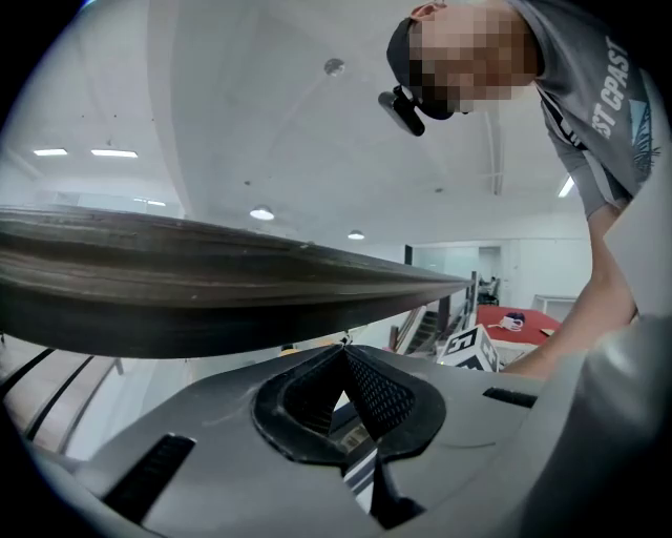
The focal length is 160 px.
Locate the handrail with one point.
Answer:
(189, 295)

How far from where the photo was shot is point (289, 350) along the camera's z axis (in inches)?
225.01

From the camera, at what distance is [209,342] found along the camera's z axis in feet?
0.437

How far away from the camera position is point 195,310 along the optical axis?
0.134 meters
